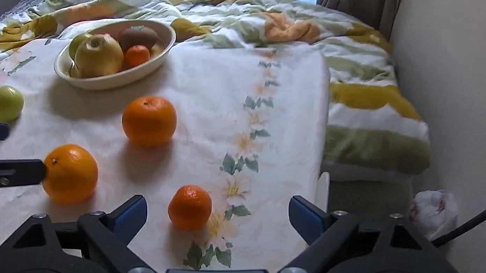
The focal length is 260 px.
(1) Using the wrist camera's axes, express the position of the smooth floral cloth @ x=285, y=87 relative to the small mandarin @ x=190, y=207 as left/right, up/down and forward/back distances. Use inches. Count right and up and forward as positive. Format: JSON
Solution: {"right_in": 4.4, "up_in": 4.6, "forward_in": 5.6}
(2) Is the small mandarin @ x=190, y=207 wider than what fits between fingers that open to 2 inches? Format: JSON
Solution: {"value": false}
